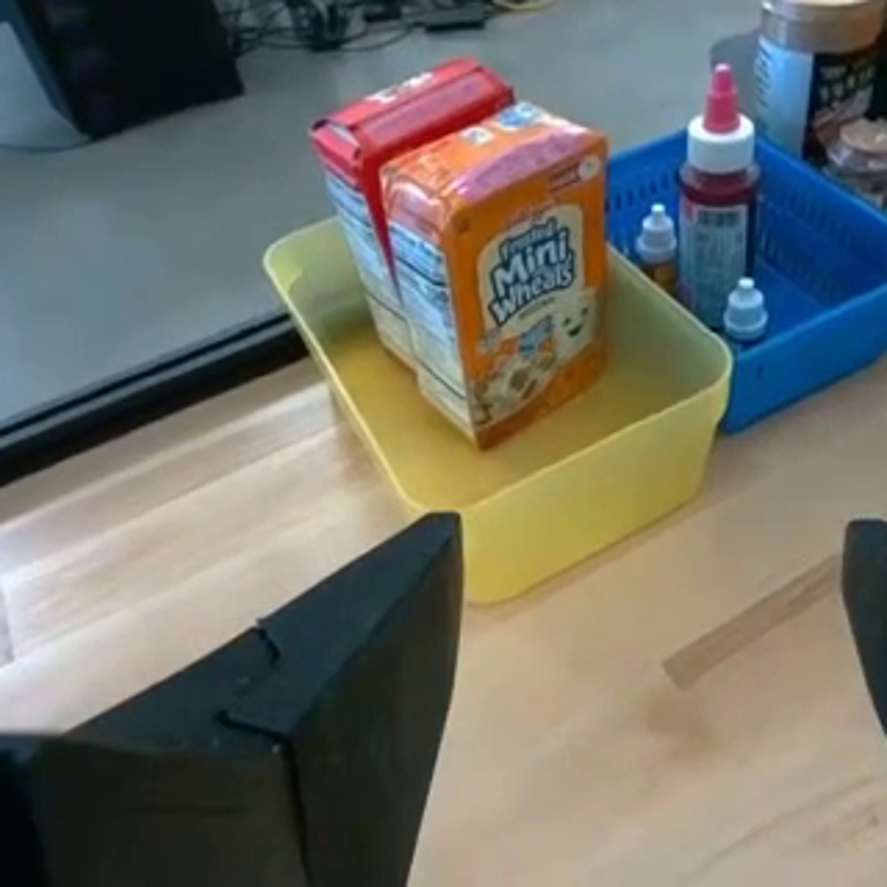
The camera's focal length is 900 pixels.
How long is the orange box at pixel x=494, y=192 at its longest point?
1) 23.6 centimeters 2) 13.0 centimeters
2) 13.0 centimeters
Depth reading at the orange box at pixel x=494, y=192?
1) 51.8 centimeters 2) 18.0 centimeters 3) 10.6 centimeters 4) 30.5 centimeters
4) 30.5 centimeters
distance from the slotted blue basket at pixel x=846, y=267 to the orange box at pixel x=494, y=192?
1) 128.1 centimeters 2) 34.7 centimeters 3) 66.7 centimeters 4) 18.1 centimeters
4) 18.1 centimeters
